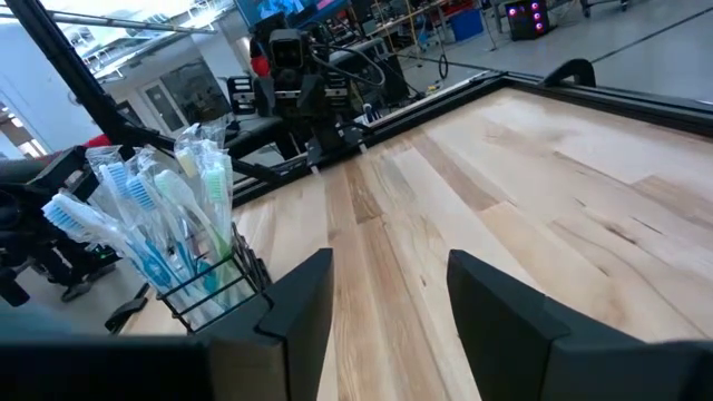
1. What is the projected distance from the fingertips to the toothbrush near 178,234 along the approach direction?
That'd be 17.6 centimeters.
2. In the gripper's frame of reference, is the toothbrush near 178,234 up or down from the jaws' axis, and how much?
Move the gripper 7.6 centimeters down.
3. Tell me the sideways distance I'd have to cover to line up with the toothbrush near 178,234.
Roughly 16.0 centimeters to the left.
